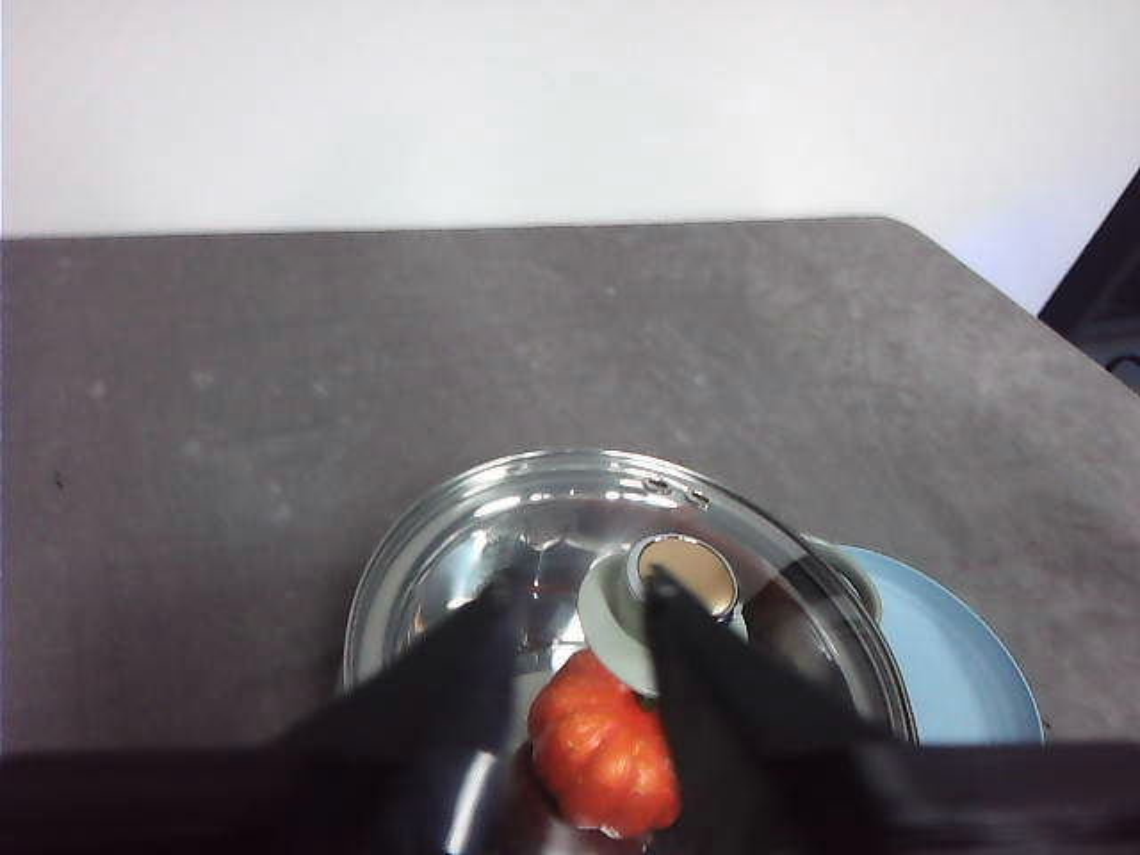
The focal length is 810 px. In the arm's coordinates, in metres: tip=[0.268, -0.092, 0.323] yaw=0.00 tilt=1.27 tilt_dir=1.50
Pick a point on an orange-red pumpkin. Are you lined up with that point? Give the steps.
Orange-red pumpkin: at (604, 757)
Going straight down, the gripper lands: below the image
Gap right in the image ≈ 0.054 m
Gap up in the image ≈ 0.091 m
Image right, in the arm's axes = (cos(yaw), sin(yaw)) = (cos(0.00), sin(0.00)) = (1.000, 0.000)
Image up, in the arm's axes = (-sin(yaw), cos(yaw)) = (0.000, 1.000)
Move = gap right × image right + gap up × image up = 0.054 × (1.000, 0.000) + 0.091 × (0.000, 1.000) = (0.054, 0.091) m
Goal = tip + move = (0.268, -0.092) + (0.054, 0.091) = (0.322, -0.001) m
Distance to move = √(0.054² + 0.091²) = 0.106 m
Lined up (within 0.02 m)? 0.106 ≥ 0.02, so no
